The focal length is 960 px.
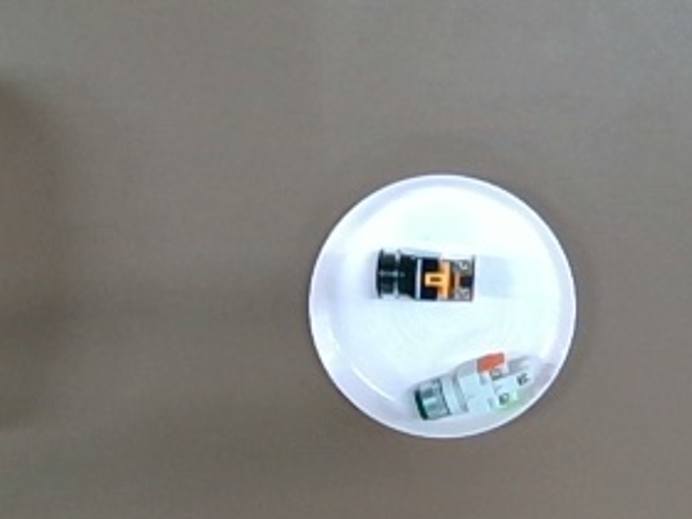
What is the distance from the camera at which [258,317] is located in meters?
0.699

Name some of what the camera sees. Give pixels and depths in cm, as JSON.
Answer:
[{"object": "pink plate", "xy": [352, 349], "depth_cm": 68.3}]

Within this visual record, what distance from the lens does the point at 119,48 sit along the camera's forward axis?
27.14 inches

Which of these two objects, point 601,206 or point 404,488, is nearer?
point 601,206

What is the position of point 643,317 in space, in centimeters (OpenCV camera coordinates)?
(21.1, 4.1, 65.7)

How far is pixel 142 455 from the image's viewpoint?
0.724m

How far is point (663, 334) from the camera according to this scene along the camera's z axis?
0.657 meters

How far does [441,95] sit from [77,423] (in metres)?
0.356

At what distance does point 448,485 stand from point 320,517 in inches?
3.87

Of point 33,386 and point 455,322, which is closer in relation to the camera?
point 455,322

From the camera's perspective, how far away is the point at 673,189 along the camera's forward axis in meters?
0.644

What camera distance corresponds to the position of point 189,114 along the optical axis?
0.688 m

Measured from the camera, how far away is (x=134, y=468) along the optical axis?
2.381ft

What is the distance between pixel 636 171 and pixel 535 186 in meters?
0.071

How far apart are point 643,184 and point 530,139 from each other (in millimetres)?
85

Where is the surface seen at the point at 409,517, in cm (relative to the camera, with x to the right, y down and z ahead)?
(4.7, 19.0, 70.1)

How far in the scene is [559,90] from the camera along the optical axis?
64.7cm
